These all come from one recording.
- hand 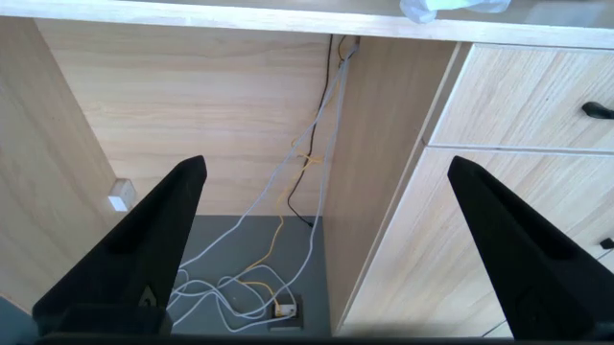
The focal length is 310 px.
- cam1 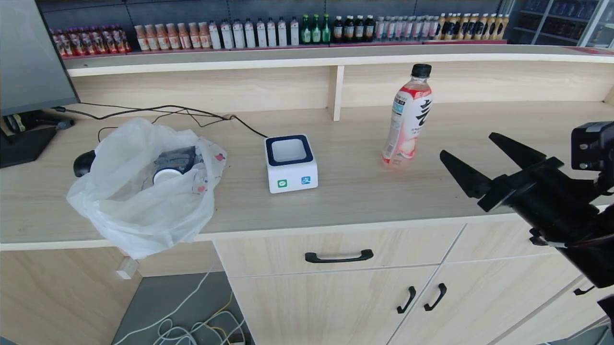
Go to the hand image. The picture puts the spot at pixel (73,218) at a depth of 90.3 cm.
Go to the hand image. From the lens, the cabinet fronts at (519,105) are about 32.2 cm away.
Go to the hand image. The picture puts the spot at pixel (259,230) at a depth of 123.5 cm.
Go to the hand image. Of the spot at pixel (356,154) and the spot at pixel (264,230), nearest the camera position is the spot at pixel (356,154).
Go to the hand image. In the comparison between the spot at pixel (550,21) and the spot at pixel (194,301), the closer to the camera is the spot at pixel (550,21).
